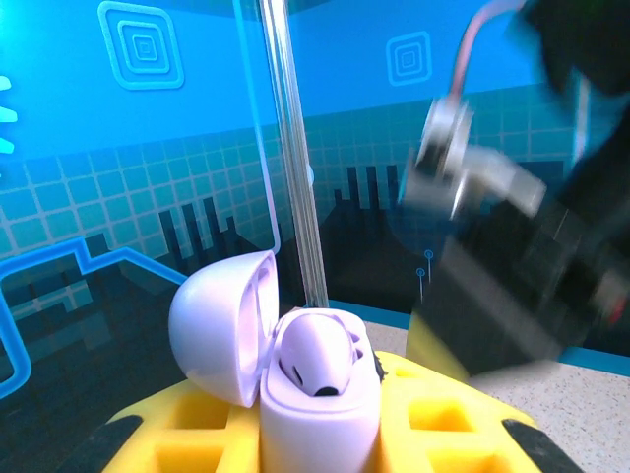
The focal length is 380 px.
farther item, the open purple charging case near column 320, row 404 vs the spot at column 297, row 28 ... The spot at column 297, row 28
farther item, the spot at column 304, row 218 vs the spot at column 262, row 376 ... The spot at column 304, row 218
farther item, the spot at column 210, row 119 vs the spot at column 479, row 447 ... The spot at column 210, row 119
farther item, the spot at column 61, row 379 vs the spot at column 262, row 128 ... The spot at column 262, row 128
